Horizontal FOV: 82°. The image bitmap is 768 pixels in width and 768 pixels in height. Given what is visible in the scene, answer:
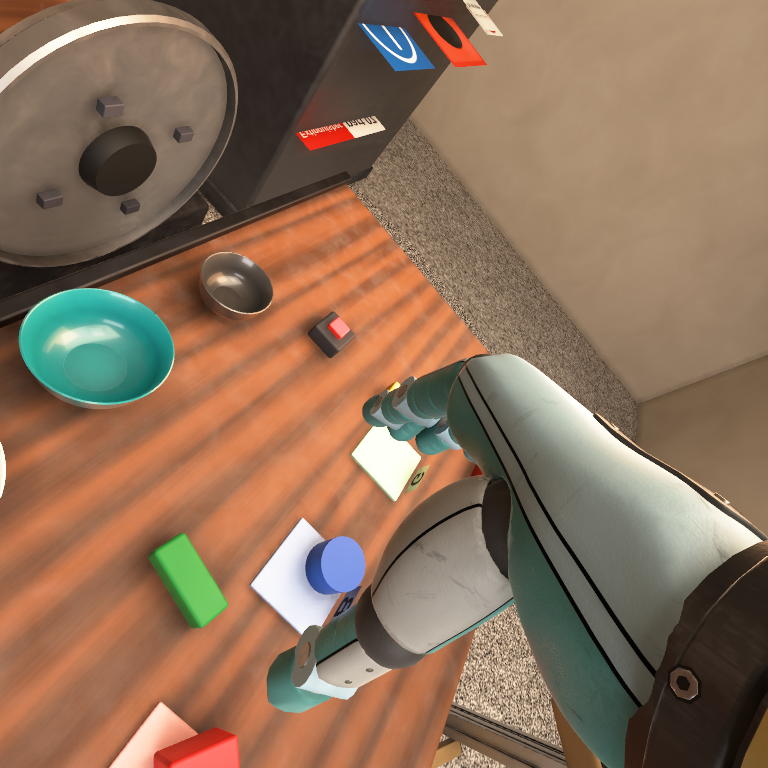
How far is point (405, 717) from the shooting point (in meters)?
0.481

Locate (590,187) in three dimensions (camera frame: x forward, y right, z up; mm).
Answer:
(2944, 1393, 1326)

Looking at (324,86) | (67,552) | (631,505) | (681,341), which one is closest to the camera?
(631,505)

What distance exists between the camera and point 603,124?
2.730 m

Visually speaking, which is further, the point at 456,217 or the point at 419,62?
the point at 456,217

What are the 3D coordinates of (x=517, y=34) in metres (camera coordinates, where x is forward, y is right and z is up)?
(2.683, 0.821, 2.149)

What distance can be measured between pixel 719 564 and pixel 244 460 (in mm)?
478

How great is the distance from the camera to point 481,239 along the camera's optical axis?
3.107 metres

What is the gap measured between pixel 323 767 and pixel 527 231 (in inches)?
135.16

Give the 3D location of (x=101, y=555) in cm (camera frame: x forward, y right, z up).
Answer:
(37.9, -24.5, -14.9)

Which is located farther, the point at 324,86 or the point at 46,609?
the point at 324,86

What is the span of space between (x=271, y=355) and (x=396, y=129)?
2.076 m

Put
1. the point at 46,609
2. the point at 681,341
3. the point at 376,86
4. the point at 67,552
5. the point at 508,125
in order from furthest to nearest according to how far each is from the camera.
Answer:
the point at 681,341 > the point at 508,125 > the point at 376,86 > the point at 67,552 > the point at 46,609

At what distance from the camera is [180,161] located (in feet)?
2.733

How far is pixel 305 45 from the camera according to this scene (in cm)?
124.7

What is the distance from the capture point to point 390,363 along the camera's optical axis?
0.708 metres

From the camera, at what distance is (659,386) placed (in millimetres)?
3461

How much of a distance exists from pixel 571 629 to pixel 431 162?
3.488 meters

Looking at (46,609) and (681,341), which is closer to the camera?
(46,609)

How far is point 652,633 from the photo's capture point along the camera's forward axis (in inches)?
2.40

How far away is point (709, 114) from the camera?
2.488 meters

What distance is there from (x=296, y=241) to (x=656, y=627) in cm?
70.7

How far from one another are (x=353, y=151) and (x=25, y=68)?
1.722 metres
